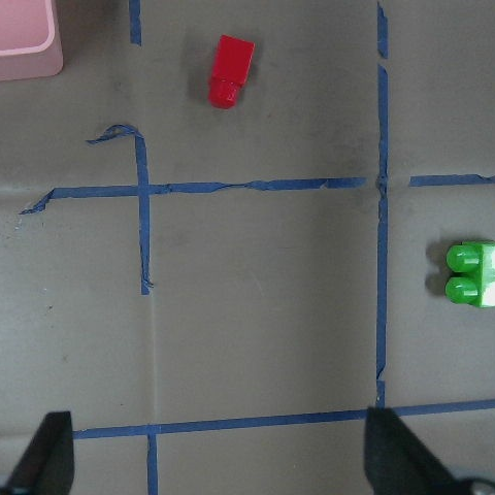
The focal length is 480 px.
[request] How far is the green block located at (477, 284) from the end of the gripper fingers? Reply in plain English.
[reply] Approximately 0.411 metres.
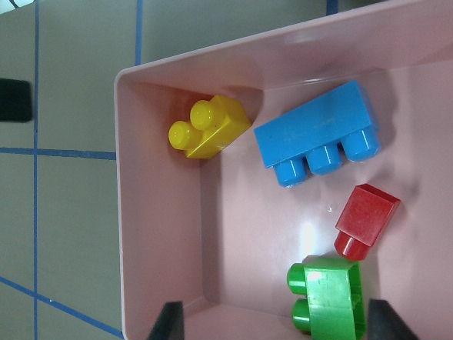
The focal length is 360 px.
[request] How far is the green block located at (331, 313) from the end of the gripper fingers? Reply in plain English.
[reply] Approximately 0.145 metres.
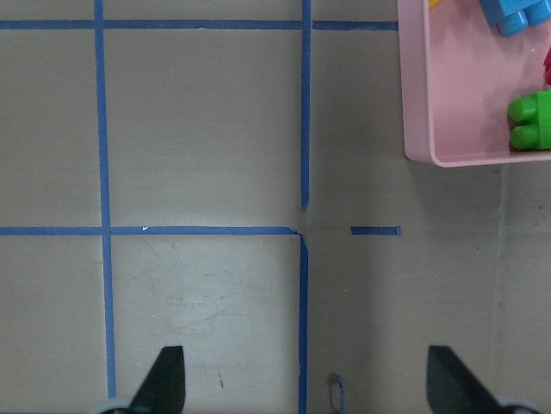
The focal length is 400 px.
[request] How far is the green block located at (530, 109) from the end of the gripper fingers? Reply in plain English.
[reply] Approximately 0.419 metres.
